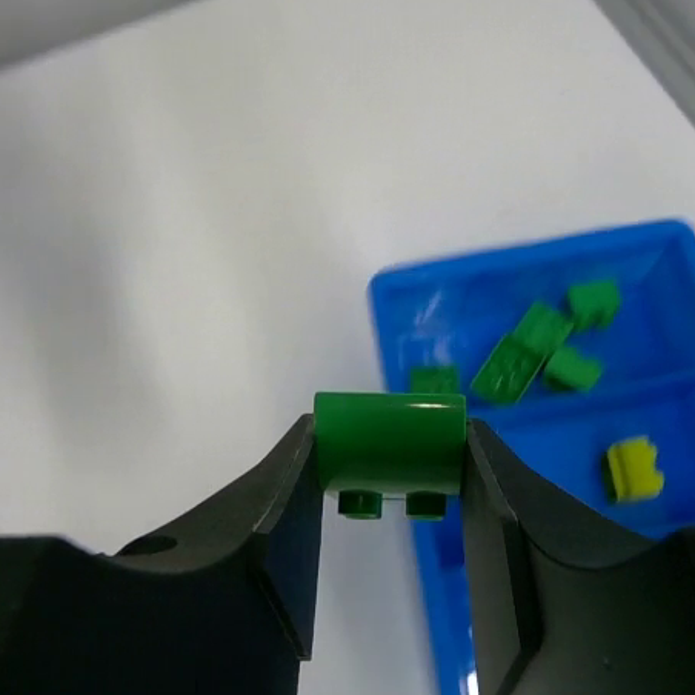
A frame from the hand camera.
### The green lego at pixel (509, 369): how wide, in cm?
It measures about 3.1 centimetres.

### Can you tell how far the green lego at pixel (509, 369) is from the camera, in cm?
That's 39.4 centimetres.

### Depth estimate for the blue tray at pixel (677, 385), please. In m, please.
0.362 metres from the camera.

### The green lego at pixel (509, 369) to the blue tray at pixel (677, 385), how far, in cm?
About 10.1 centimetres.

